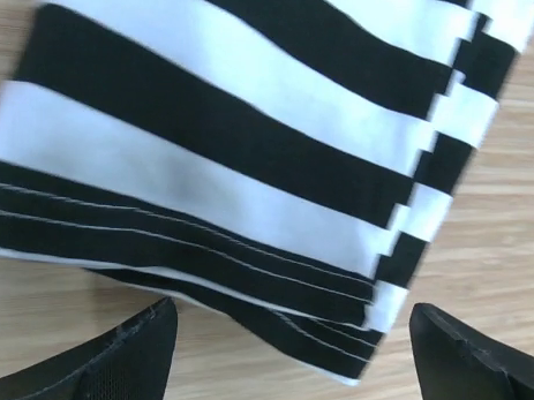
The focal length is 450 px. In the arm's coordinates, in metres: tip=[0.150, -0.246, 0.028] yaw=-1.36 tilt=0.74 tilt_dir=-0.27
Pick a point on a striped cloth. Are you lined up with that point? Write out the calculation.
Striped cloth: pixel (248, 151)
Spot straight below the gripper: (294, 314)
Error right in the image ≈ -0.013 m
Error up in the image ≈ 0.053 m
Image right, in the arm's axes = (cos(yaw), sin(yaw)) = (cos(-1.36), sin(-1.36)) = (0.209, -0.978)
Image up, in the arm's axes = (-sin(yaw), cos(yaw)) = (0.978, 0.209)
Move = error right · image right + error up · image up = -0.013 · (0.209, -0.978) + 0.053 · (0.978, 0.209) = (0.049, 0.024) m
Target = tip + move = (0.150, -0.246) + (0.049, 0.024) = (0.199, -0.222) m
Length of the move = √(0.049² + 0.024²) = 0.055 m
Lined up (within 0.02 m)? 0.055 ≥ 0.02, so no
